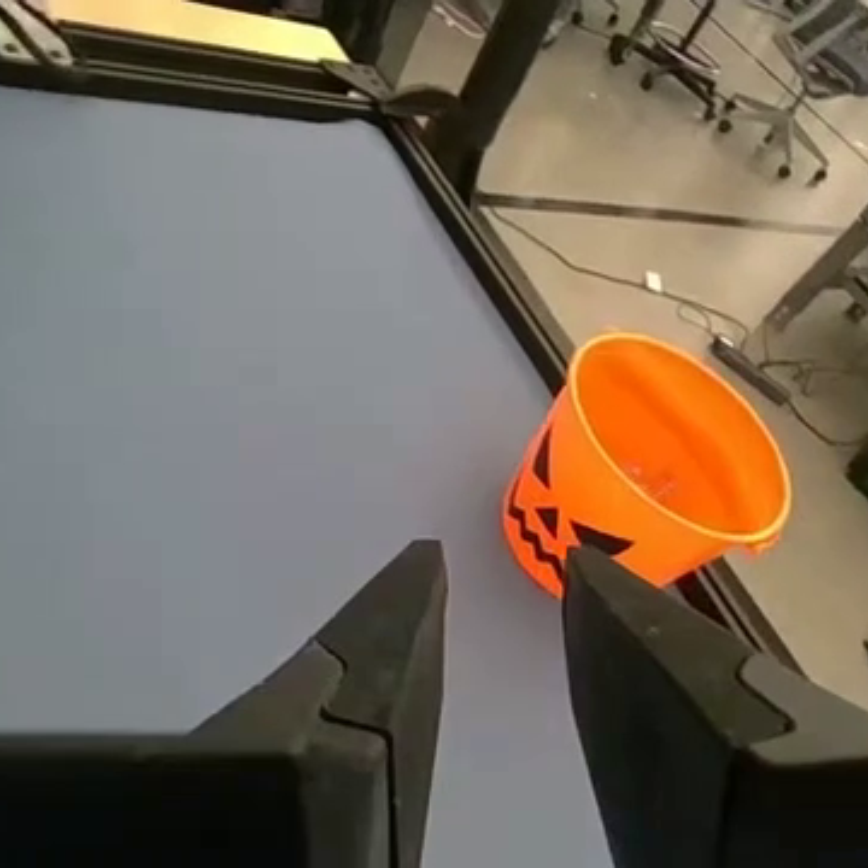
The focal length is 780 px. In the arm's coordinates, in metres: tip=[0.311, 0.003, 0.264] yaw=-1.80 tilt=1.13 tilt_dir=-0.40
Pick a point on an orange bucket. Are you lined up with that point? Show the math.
Orange bucket: pixel (649, 449)
Going straight down, the gripper lands: below the image
Gap right in the image: about 0.225 m
Gap up in the image: about 0.291 m
Image right, in the arm's axes = (cos(yaw), sin(yaw)) = (cos(-1.80), sin(-1.80)) = (-0.227, -0.974)
Image up, in the arm's axes = (-sin(yaw), cos(yaw)) = (0.974, -0.227)
Move = gap right * image right + gap up * image up = 0.225 * (-0.227, -0.974) + 0.291 * (0.974, -0.227) = (0.232, -0.285) m
New position = tip + move = (0.311, 0.003) + (0.232, -0.285) = (0.543, -0.282) m
Distance to move = sqrt(0.232^2 + (-0.285)^2) = 0.367 m
Lined up (within 0.02 m)? 0.367 >= 0.02, so no
